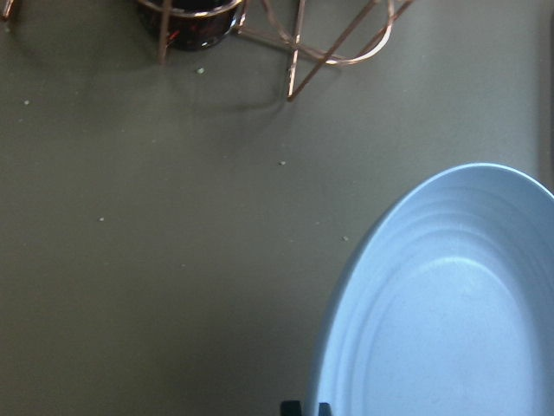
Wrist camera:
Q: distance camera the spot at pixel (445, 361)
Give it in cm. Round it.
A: 21
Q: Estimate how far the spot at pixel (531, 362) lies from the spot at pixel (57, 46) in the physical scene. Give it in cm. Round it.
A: 34
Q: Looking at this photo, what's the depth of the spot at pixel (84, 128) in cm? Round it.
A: 24
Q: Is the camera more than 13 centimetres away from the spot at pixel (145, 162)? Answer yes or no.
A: Yes.
